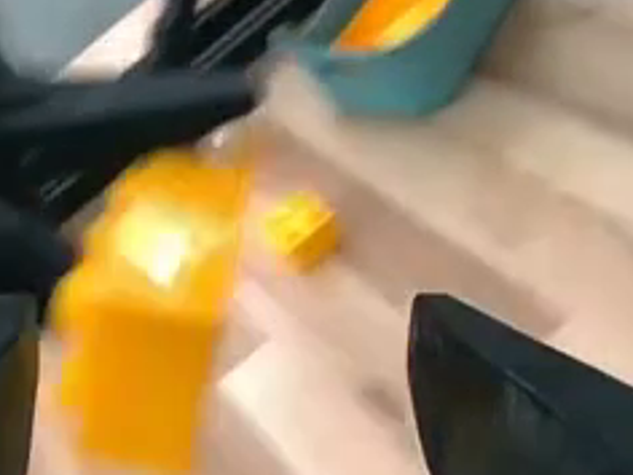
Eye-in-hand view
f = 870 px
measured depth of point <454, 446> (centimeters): 9.9
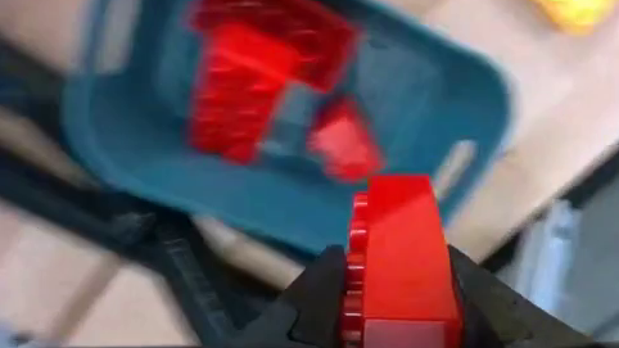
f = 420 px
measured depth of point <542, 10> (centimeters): 19.8
